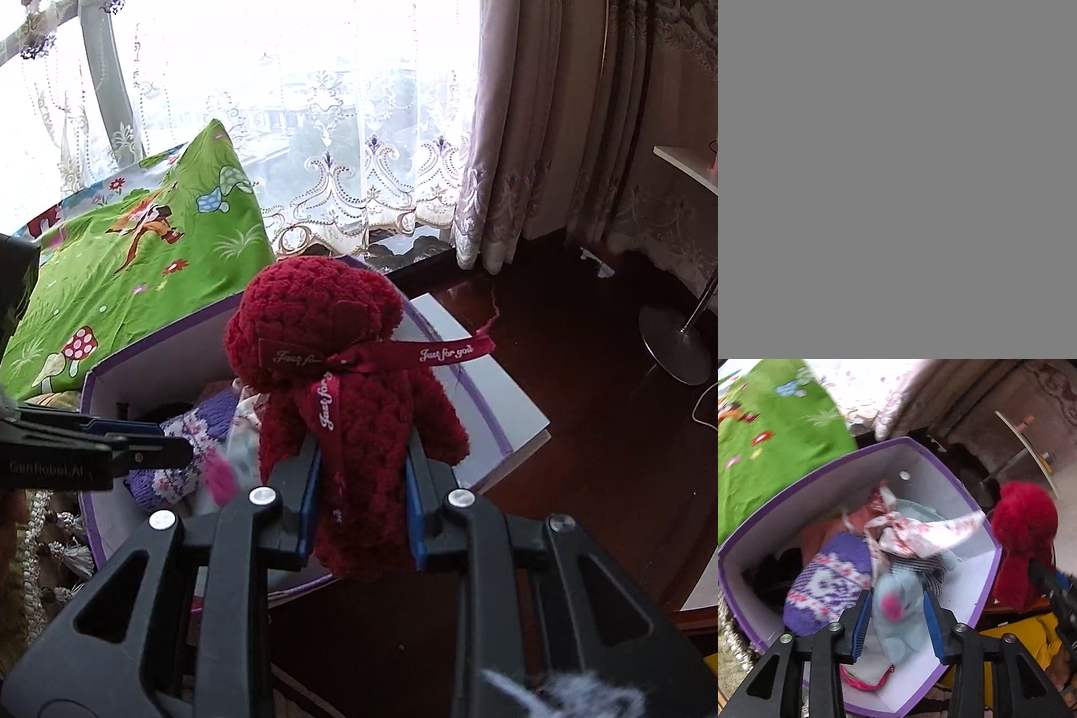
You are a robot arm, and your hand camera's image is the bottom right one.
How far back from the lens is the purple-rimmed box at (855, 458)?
about 18.5 centimeters

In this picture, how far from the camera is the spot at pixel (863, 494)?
about 29.6 centimeters

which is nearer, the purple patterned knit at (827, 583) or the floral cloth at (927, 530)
the purple patterned knit

